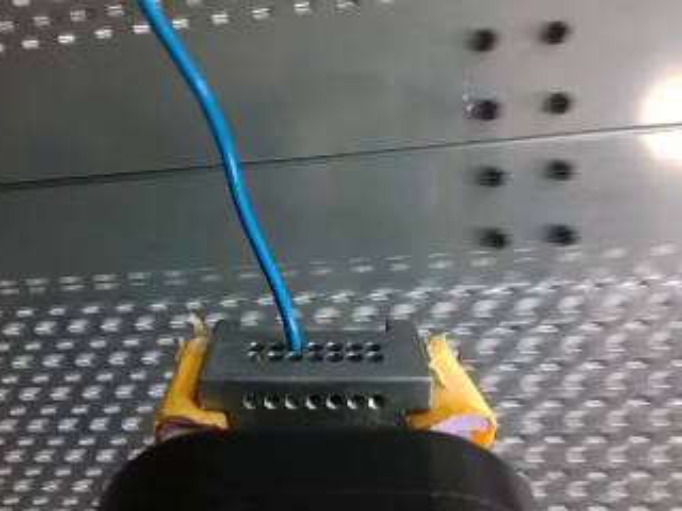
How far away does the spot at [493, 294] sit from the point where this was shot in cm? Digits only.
31.9
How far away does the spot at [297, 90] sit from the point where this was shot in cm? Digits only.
30.8
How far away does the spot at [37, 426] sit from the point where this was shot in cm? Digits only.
36.9
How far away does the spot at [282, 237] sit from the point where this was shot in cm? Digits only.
32.5
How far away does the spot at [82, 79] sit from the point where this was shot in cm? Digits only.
31.8
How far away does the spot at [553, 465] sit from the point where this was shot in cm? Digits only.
33.6
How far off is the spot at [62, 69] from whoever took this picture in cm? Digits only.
31.8
